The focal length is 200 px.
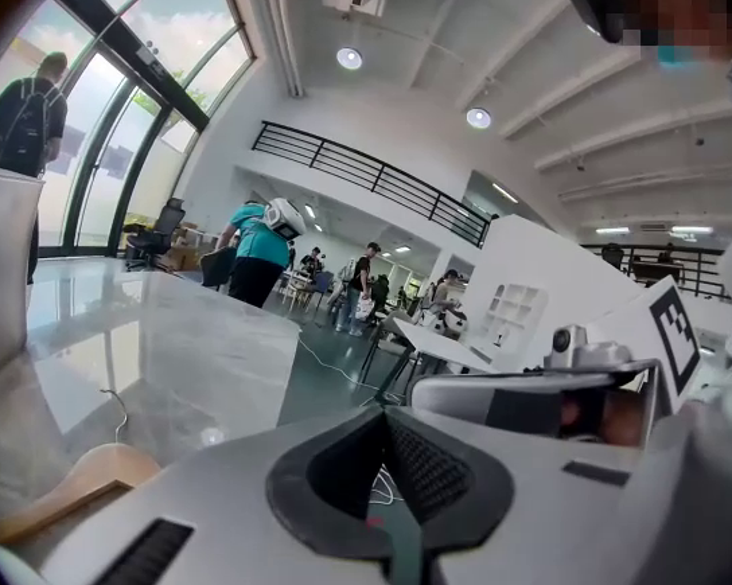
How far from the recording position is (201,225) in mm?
3680

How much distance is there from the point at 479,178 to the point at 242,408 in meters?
6.946

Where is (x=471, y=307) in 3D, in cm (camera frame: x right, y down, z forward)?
(239.3, 31.8, 426.6)

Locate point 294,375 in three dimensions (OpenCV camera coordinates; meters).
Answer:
(-0.633, 0.719, 1.644)

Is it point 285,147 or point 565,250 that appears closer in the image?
point 565,250

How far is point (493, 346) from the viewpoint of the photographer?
3163 mm

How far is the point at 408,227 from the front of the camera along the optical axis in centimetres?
459.5

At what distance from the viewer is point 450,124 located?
14.330 ft

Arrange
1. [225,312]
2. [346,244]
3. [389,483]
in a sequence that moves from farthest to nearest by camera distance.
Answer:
[346,244], [389,483], [225,312]

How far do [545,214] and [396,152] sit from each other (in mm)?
5024

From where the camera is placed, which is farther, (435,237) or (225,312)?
(435,237)

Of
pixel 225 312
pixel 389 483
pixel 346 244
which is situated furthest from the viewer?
pixel 346 244

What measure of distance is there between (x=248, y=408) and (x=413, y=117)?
20.824ft

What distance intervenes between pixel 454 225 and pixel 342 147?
328.8cm

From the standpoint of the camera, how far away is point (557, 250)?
2.595 metres

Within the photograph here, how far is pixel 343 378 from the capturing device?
1.936 metres

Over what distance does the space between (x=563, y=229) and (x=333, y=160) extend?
746.6 centimetres

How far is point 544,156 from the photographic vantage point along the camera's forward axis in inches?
163.54

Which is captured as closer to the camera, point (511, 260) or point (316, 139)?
point (511, 260)

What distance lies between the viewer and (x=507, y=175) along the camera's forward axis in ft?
15.447

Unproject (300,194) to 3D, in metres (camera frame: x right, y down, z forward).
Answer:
(-1.837, -2.763, 5.356)

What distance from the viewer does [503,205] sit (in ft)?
18.647

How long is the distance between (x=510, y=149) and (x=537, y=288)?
4839 millimetres
